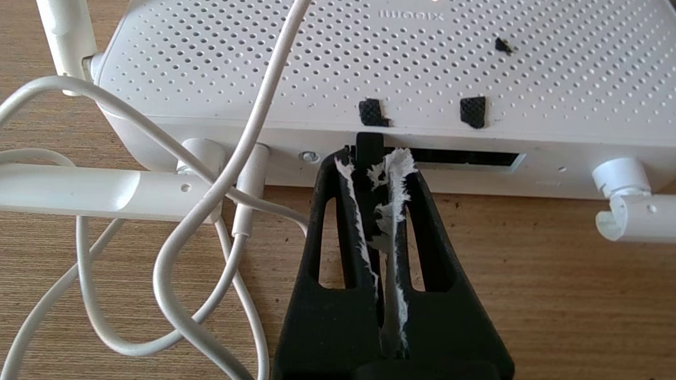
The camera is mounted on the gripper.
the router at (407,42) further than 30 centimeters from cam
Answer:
no
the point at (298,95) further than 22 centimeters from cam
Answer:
no
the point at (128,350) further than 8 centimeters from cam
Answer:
yes
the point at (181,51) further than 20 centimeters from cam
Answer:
no
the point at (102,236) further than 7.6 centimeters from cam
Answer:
yes
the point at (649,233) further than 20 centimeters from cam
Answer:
no
